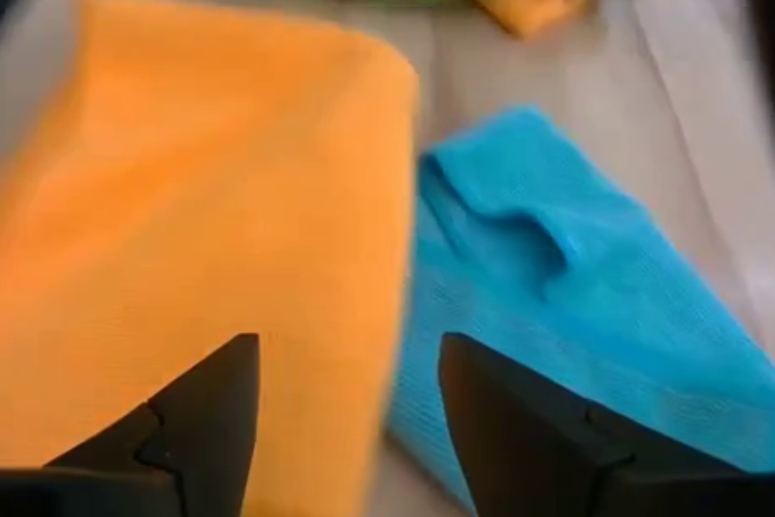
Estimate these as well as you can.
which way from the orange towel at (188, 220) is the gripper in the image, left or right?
Right.
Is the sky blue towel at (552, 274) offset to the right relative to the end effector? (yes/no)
Yes.
